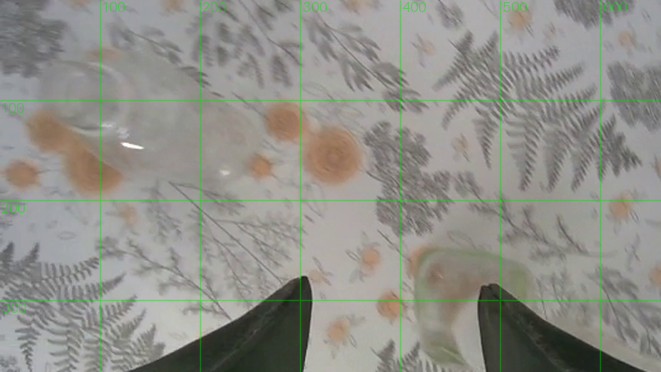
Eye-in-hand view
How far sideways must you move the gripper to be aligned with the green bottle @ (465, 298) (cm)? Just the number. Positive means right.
+4.9
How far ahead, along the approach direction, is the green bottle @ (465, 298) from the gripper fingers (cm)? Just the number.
10.9
